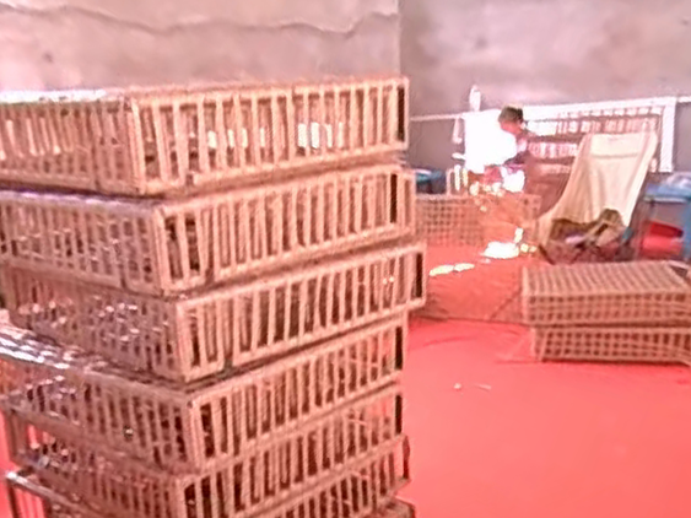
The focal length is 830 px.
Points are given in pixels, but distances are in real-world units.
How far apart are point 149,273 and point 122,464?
1.347 feet

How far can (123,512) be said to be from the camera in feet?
5.027

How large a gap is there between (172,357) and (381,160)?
0.572 meters

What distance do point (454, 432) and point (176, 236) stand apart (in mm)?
1587

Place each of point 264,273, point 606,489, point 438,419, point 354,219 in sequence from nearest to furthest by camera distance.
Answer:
point 264,273
point 354,219
point 606,489
point 438,419

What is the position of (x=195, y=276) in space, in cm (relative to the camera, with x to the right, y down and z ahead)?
(-23.2, 2.9, 127.5)

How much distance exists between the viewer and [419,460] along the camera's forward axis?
236.0 cm

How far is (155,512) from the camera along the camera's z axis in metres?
1.382

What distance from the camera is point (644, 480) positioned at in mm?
2310

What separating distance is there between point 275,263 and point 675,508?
1.370 meters

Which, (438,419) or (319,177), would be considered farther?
(438,419)

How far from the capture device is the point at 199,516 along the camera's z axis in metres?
1.335

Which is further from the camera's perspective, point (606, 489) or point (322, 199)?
point (606, 489)

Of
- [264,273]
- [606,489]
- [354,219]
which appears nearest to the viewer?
[264,273]

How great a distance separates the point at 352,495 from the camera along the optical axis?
1.682 m

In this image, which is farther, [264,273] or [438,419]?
[438,419]

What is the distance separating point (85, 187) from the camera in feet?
4.304

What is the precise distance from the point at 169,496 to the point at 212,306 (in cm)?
32.8

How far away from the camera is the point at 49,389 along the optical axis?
1.641 meters

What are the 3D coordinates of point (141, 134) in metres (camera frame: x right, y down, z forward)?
(-0.285, -0.170, 1.182)

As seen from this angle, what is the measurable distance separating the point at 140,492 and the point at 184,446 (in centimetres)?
22.1

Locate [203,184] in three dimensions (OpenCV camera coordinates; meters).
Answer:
(-0.216, -0.108, 1.269)

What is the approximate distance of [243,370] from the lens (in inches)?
53.47
